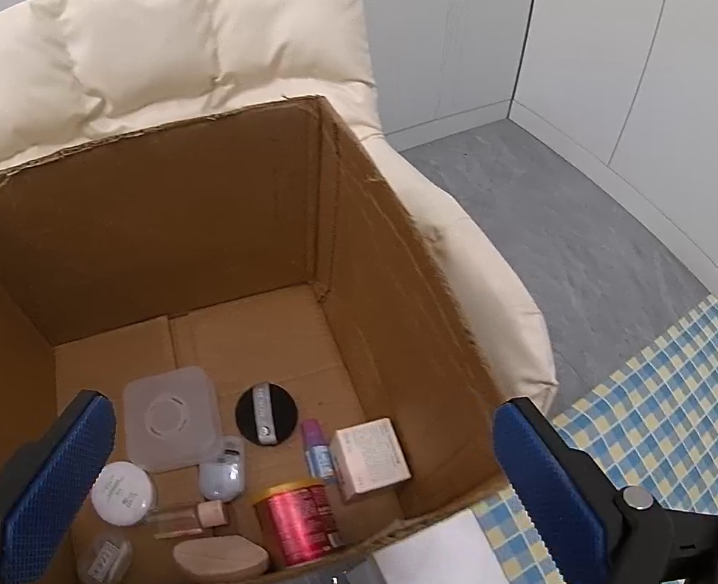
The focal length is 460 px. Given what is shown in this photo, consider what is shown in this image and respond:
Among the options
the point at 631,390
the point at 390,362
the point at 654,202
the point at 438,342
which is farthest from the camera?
the point at 654,202

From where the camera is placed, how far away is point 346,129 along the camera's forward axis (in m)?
0.277

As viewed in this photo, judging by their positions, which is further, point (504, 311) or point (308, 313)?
point (308, 313)

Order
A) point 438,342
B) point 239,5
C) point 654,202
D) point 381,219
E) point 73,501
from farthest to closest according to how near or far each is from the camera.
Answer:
point 654,202
point 239,5
point 381,219
point 438,342
point 73,501

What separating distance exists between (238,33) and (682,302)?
4.031ft

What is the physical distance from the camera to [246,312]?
0.440 meters

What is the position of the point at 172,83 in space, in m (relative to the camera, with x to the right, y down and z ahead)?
(-0.204, -0.232, 0.437)

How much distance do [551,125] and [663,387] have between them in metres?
1.220

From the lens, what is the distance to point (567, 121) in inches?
50.67

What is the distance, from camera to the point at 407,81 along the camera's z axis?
44.97 inches

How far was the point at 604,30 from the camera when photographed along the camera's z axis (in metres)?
0.998

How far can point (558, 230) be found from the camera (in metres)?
1.153

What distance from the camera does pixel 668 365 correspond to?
38.6 cm

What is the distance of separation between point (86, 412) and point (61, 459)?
0.054 ft

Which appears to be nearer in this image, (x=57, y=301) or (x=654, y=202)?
(x=57, y=301)

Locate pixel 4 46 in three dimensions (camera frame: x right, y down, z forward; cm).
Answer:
(-36.4, -25.8, 31.5)

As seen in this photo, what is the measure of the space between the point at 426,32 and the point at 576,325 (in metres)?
0.819

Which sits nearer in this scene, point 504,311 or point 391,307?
point 391,307

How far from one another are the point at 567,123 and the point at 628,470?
4.157ft

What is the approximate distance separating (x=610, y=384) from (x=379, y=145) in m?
0.334

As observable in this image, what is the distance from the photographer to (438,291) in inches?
8.77

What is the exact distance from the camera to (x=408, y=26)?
1.004m

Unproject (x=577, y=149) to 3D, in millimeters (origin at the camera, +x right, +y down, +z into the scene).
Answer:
(718, -442, 1298)
